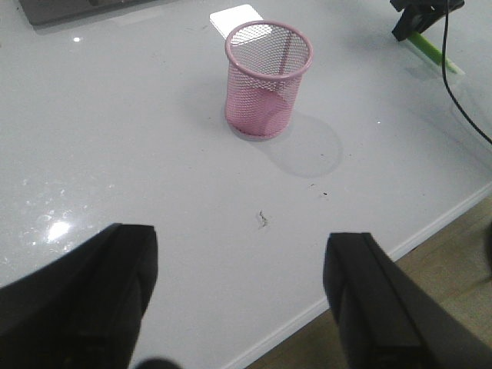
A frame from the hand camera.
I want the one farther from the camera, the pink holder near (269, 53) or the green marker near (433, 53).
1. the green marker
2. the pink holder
1
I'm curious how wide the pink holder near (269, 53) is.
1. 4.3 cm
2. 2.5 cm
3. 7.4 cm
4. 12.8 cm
3
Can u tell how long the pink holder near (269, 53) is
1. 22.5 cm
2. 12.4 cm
2
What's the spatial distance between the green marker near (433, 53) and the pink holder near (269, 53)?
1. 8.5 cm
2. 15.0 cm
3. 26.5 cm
3
